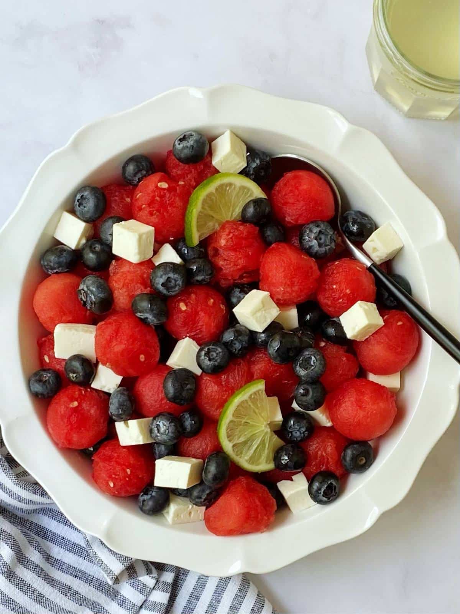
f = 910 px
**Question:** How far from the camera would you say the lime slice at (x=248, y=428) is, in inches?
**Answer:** 16.8 in

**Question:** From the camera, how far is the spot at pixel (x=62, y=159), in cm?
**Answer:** 42.8 cm

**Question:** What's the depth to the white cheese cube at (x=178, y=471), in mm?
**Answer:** 423 mm

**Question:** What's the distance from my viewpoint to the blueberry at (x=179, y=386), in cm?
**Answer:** 42.1 cm

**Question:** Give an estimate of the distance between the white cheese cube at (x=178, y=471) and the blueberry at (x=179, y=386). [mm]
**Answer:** 40 mm

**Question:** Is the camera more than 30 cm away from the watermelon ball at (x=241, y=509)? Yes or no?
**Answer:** yes

